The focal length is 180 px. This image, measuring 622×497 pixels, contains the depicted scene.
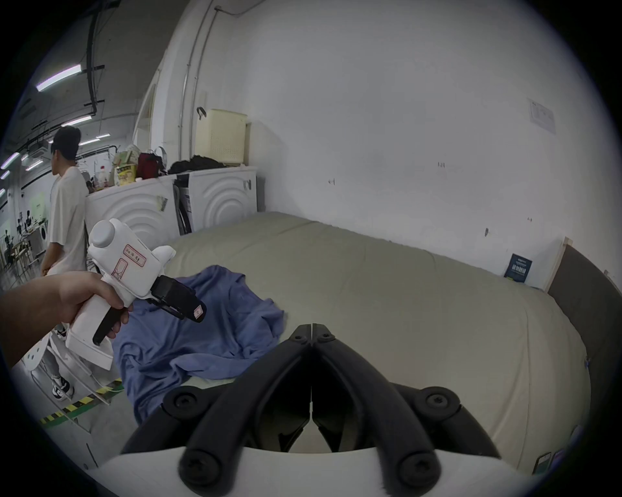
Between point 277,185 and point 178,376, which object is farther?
point 277,185

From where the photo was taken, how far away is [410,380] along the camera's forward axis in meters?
0.262

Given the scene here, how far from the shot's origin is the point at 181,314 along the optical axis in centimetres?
25.5

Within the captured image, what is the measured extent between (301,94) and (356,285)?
1.322 m

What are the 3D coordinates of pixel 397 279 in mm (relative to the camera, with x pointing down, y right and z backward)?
(107, 302, -593)

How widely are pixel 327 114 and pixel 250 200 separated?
0.835 metres

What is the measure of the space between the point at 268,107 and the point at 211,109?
1.514ft

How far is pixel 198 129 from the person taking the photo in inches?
43.19

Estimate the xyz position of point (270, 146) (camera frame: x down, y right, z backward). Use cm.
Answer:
(-82.3, -32.4, -131.8)

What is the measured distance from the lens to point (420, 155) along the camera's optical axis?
0.786 m

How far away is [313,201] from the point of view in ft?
4.128

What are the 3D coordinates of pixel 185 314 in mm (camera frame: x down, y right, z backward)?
(116, -220, -259)

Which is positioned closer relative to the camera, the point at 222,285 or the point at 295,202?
the point at 222,285

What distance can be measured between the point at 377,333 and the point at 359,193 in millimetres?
872

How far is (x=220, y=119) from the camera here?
1072 mm

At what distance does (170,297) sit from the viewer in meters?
0.240

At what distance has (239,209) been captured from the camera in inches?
50.25

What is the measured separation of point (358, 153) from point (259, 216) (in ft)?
2.464

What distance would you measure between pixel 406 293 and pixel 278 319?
392 mm

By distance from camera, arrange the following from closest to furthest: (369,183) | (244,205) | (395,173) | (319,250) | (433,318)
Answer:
(433,318) < (319,250) < (395,173) < (369,183) < (244,205)

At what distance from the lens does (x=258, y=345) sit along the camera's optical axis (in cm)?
33.8

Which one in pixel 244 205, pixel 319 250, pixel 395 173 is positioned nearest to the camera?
pixel 319 250

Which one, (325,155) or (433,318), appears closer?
(433,318)
